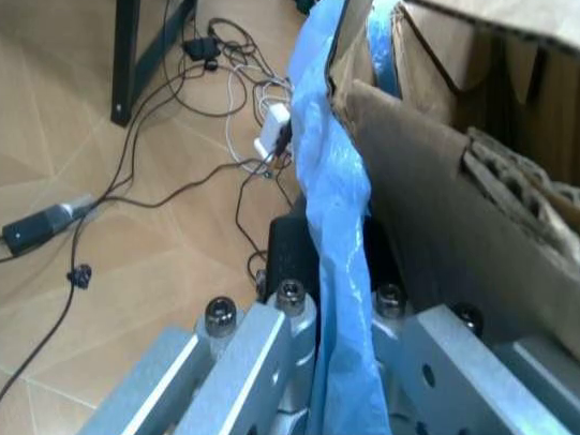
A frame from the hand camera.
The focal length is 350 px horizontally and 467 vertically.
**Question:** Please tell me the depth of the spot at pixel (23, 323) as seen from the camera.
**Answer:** The spot at pixel (23, 323) sits about 770mm away.

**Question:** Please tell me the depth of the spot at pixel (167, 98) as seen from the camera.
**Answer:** The spot at pixel (167, 98) sits about 1319mm away.

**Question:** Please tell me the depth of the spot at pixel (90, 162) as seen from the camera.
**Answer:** The spot at pixel (90, 162) sits about 1043mm away.

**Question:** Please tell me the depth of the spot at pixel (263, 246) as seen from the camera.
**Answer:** The spot at pixel (263, 246) sits about 1140mm away.

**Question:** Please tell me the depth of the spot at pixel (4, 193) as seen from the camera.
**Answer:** The spot at pixel (4, 193) sits about 897mm away.

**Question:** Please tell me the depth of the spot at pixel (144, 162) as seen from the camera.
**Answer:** The spot at pixel (144, 162) sits about 1124mm away.

